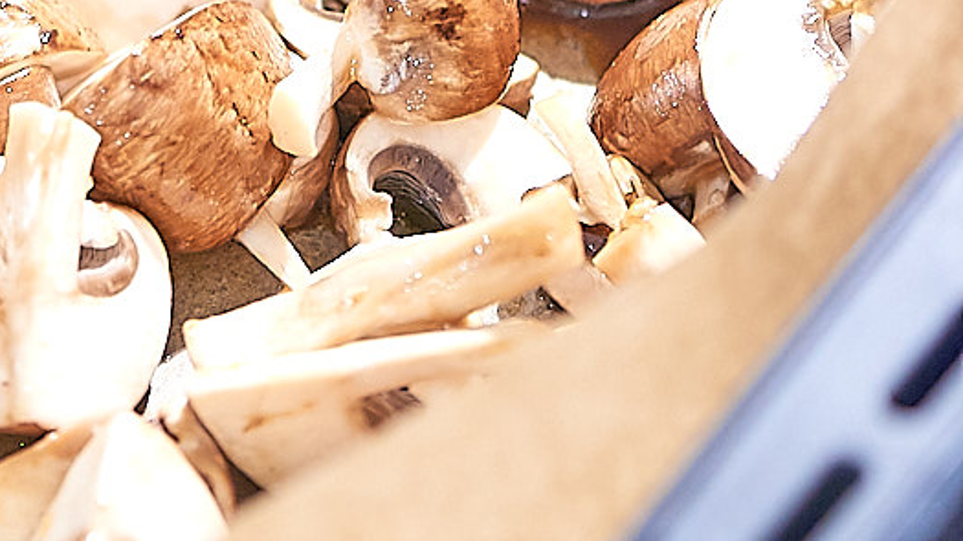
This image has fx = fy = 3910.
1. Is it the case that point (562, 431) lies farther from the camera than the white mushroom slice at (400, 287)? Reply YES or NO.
NO
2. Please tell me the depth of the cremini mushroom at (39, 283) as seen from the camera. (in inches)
17.2 inches
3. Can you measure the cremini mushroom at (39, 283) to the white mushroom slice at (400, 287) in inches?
1.6 inches
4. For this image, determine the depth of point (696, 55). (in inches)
17.7 inches
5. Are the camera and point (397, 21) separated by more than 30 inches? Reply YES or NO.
NO
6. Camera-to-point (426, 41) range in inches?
17.5 inches
